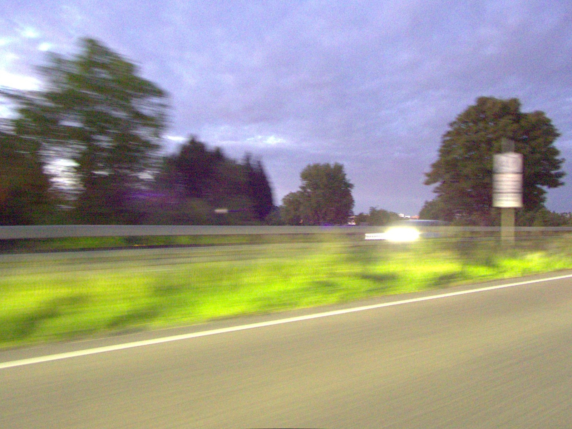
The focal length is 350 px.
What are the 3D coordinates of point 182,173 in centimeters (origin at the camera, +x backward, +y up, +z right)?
(-2605, 291, -764)

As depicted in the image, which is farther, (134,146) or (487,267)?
(134,146)

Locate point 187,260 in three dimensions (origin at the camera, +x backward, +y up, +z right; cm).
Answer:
(-694, -86, -193)

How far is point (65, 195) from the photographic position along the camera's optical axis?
18168mm

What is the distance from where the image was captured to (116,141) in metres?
16.8

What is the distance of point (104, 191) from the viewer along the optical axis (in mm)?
20139

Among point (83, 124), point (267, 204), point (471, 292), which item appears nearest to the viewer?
point (471, 292)

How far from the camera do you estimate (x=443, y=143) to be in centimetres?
3924

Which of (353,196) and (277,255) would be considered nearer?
(277,255)

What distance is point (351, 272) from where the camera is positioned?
26.4ft

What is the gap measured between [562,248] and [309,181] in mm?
59778

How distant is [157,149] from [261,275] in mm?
15194

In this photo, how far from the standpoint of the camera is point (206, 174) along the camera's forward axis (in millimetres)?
26397

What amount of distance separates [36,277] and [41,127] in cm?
1320

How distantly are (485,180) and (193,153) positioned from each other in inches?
1034

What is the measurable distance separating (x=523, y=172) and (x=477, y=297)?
3117cm

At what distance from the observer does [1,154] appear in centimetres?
1816

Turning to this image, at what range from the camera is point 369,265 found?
325 inches

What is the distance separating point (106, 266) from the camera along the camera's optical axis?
19.9ft

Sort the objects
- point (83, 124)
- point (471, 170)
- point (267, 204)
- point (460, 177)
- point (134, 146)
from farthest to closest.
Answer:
point (460, 177)
point (471, 170)
point (267, 204)
point (134, 146)
point (83, 124)

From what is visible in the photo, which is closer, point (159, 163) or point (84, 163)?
point (84, 163)

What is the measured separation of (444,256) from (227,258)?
5211 mm

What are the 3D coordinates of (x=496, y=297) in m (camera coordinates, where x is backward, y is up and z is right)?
(-6.62, -1.51, 3.96)
